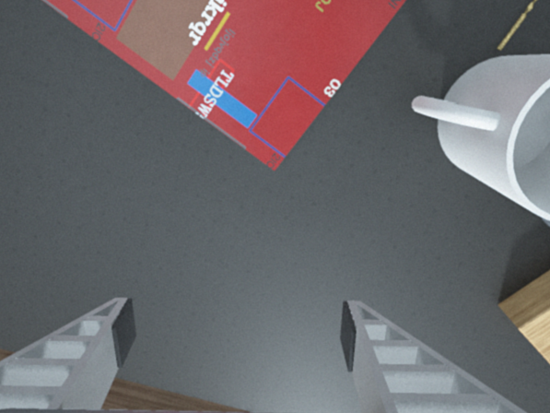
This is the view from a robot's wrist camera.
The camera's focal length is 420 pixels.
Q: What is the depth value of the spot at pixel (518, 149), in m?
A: 0.327 m
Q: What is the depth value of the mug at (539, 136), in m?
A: 0.324 m
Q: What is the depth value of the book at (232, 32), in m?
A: 0.299 m
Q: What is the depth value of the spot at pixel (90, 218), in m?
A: 0.359 m
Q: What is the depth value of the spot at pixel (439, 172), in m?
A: 0.339 m
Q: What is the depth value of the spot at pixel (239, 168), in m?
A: 0.342 m
